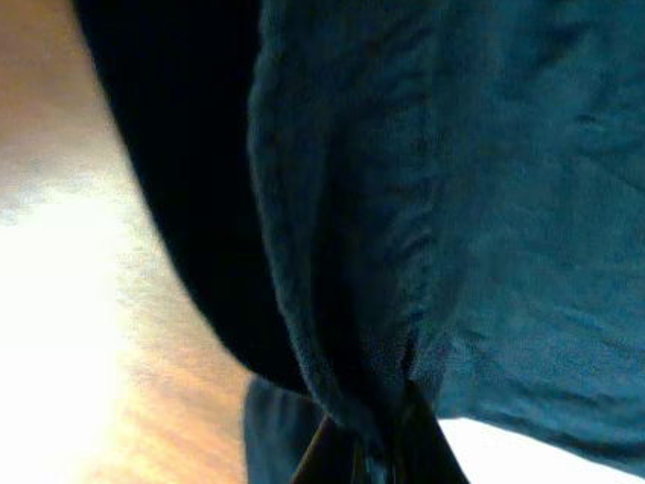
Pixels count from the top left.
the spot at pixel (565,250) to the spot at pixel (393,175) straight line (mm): 106
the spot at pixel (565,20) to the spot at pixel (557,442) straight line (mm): 258
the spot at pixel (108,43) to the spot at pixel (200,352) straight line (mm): 193
